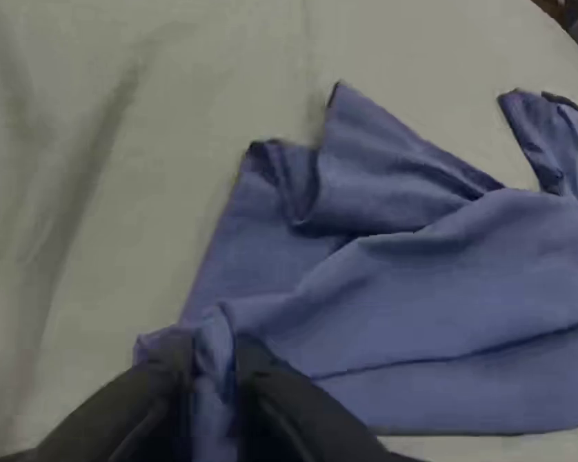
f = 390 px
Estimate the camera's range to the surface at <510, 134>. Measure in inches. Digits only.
15.3
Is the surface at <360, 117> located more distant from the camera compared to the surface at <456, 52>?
No
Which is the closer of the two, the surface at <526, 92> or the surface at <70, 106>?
surface at <70, 106>
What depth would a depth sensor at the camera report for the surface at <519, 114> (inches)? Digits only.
16.5
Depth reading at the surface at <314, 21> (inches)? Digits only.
13.0
